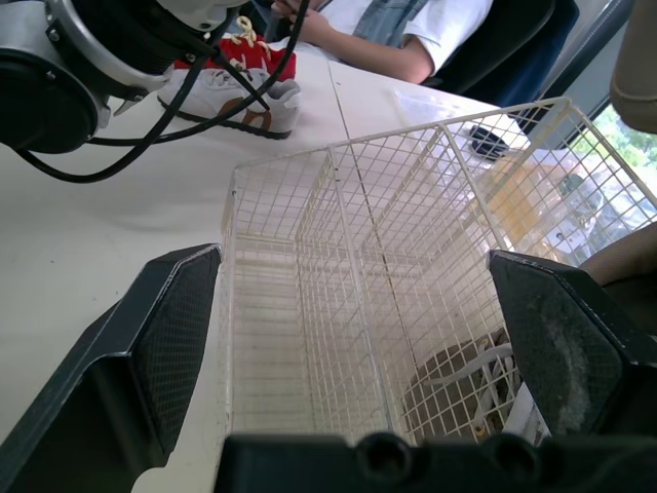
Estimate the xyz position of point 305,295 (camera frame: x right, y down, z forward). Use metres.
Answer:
(-0.021, 0.042, 0.337)

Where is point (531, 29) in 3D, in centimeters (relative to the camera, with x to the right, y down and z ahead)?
(44.3, -47.6, 87.6)

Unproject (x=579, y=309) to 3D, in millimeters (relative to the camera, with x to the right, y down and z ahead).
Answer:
(42, 11, 67)

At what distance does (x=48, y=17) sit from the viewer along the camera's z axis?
0.20 metres

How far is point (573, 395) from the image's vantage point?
0.223ft

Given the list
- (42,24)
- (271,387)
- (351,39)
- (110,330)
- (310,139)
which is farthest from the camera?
(351,39)

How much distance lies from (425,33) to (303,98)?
1.565 feet

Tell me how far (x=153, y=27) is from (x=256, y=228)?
0.629 feet

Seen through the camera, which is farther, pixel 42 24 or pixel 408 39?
pixel 408 39

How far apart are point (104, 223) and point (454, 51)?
90.3 cm

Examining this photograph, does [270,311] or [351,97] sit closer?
[270,311]

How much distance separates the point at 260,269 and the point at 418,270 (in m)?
0.15

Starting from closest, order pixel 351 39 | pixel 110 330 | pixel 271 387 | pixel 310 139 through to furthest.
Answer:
pixel 110 330 → pixel 271 387 → pixel 310 139 → pixel 351 39

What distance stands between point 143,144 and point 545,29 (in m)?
0.99

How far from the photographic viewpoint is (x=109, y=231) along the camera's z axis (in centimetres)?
31.8

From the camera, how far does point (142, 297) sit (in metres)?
0.07

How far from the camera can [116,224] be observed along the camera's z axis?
0.32 meters

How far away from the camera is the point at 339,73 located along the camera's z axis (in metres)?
0.62

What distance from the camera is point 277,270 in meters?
0.34

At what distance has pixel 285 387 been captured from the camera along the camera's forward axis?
0.28 m

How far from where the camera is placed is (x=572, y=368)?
0.07 meters

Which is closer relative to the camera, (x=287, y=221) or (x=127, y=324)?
(x=127, y=324)
